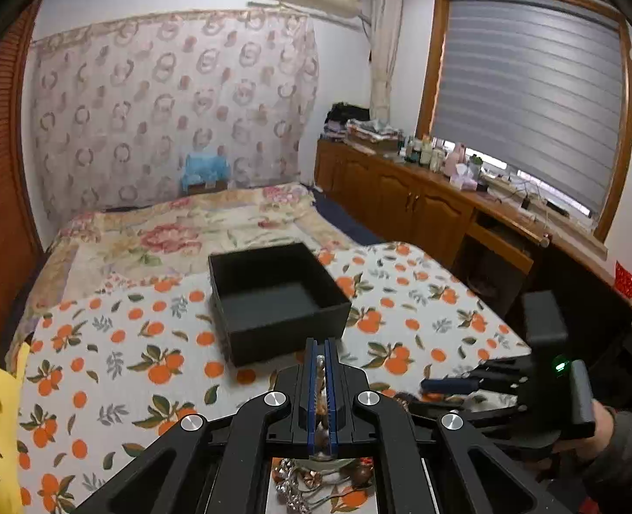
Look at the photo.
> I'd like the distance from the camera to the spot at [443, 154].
Approximately 5.1 feet.
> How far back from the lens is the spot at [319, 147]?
It's 7.4 feet away.
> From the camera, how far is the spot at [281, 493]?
About 0.5 feet from the camera.
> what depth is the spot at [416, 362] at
The camera is 0.9 feet from the spot at [416, 362].
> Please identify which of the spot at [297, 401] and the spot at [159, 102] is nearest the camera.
The spot at [297, 401] is nearer the lens.
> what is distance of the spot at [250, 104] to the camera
Roughly 5.9 feet.
